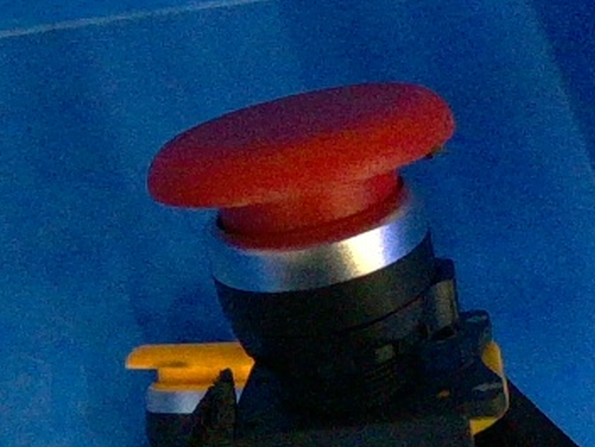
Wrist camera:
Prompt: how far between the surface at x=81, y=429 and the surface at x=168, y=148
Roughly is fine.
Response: That's roughly 123 mm.

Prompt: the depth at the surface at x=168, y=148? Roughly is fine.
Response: Looks like 85 mm.

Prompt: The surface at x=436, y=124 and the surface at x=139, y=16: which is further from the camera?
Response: It's the surface at x=139, y=16.

